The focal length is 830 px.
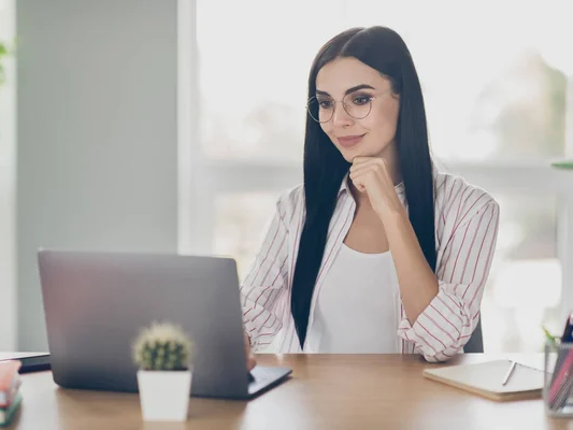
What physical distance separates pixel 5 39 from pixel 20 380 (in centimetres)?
208

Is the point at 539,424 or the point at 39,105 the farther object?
the point at 39,105

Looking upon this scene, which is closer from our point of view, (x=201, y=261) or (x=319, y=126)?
(x=201, y=261)

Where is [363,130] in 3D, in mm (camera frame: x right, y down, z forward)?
(185, -202, 1994)

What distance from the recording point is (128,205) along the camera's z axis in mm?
3149

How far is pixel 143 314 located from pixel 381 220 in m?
0.86

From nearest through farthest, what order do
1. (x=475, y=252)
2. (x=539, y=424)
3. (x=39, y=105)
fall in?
1. (x=539, y=424)
2. (x=475, y=252)
3. (x=39, y=105)

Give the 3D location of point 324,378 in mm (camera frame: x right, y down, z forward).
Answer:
(67, 293, 1490)

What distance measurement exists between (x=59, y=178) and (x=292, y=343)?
55.1 inches

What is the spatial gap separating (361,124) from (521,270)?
1724 millimetres

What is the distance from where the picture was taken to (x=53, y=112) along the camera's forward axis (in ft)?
10.2

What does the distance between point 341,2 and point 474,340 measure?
5.87ft

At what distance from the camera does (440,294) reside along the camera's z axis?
5.75ft

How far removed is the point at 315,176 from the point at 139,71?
1.24 meters

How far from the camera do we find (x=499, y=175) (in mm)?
3383

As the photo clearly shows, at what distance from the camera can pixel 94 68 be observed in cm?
311

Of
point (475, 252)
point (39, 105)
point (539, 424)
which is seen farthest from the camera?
point (39, 105)

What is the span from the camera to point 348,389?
1409mm

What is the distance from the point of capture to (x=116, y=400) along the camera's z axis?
4.44 ft

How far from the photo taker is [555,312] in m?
3.44

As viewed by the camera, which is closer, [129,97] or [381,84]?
[381,84]

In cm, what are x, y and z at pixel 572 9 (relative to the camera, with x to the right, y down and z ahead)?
(115, -83, 335)

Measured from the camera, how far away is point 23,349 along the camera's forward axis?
314cm
